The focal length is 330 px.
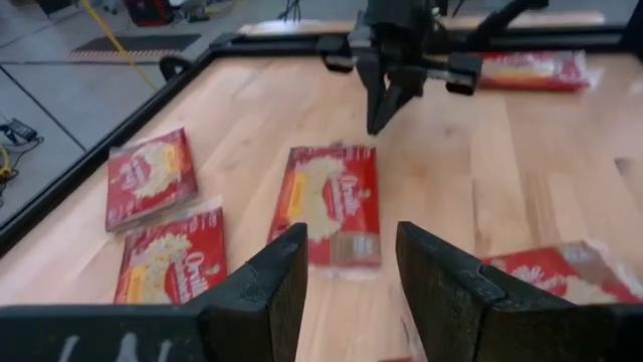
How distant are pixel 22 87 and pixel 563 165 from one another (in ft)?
13.067

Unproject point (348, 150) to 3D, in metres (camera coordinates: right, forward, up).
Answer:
(0.028, 0.379, 0.039)

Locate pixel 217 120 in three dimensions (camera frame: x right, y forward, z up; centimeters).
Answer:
(-16.3, 49.8, 9.8)

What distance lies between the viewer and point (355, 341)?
0.800ft

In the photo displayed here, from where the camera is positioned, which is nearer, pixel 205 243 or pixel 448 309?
pixel 448 309

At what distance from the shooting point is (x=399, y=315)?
0.254m

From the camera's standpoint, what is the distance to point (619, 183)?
0.315 meters

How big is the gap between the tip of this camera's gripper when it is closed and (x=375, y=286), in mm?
180

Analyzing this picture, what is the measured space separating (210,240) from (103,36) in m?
4.572

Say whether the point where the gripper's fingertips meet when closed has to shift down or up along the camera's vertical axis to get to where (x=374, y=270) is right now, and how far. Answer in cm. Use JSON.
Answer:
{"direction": "down", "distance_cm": 5.7}

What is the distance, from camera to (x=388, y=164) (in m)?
0.378

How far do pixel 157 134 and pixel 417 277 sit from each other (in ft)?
1.644

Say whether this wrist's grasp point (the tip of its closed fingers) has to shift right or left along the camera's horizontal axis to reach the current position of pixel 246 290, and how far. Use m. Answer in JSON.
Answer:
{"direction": "left", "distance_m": 0.025}

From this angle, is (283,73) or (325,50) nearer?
(325,50)

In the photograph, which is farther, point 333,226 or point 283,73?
point 283,73

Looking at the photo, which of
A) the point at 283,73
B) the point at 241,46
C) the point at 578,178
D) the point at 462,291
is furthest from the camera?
the point at 241,46

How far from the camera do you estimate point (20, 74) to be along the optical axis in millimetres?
3219

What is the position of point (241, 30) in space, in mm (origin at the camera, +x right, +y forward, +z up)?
(-198, 779, 369)

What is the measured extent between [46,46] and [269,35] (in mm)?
4543

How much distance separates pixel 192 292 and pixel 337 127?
0.271 metres

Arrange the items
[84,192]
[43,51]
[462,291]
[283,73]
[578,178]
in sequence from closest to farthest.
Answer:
[462,291] < [578,178] < [84,192] < [283,73] < [43,51]

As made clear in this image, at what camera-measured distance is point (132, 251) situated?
0.316 metres

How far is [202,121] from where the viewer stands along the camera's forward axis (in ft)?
1.647

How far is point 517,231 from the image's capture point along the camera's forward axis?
0.291 metres

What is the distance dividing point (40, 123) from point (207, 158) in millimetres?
2848

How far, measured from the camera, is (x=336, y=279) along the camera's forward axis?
11.13 inches

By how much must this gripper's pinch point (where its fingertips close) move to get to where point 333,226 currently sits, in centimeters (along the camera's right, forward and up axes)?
(-0.2, 19.8, -2.1)
